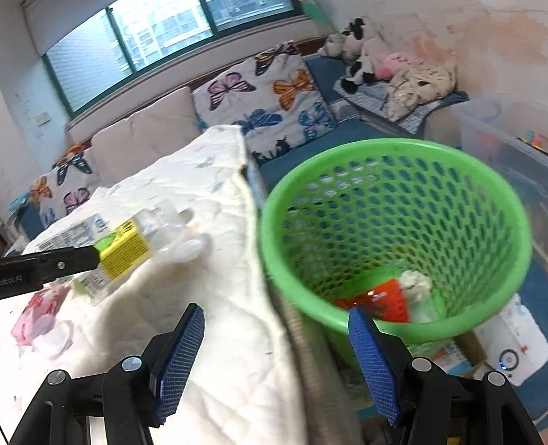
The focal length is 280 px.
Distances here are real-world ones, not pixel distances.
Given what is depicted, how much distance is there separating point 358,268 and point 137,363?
0.42 metres

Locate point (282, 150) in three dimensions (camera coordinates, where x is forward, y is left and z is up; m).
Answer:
(1.184, -0.039, 0.313)

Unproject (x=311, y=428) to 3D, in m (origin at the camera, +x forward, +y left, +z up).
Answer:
(0.127, -0.022, -0.119)

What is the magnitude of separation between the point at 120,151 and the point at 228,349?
1264mm

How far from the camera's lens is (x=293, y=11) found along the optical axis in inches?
65.46

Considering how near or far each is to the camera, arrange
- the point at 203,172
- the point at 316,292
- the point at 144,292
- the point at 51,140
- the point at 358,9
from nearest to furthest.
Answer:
1. the point at 144,292
2. the point at 316,292
3. the point at 203,172
4. the point at 358,9
5. the point at 51,140

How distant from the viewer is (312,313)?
180 mm

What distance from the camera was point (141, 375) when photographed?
0.214 ft

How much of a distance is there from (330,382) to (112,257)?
0.842 ft

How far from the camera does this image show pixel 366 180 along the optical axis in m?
0.36

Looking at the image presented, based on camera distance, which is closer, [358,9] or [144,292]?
[144,292]

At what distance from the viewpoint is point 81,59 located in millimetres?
1557

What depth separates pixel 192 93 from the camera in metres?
1.13

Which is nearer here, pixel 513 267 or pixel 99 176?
pixel 513 267

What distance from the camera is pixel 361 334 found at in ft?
0.32

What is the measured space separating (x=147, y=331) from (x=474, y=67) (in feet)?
3.49

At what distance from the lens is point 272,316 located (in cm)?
19.0

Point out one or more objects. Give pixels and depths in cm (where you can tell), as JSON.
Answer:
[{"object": "green perforated basket", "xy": [395, 236], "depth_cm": 39.9}, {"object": "red wrapper", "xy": [382, 301], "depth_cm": 38.1}, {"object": "clear storage box", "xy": [543, 173]}]
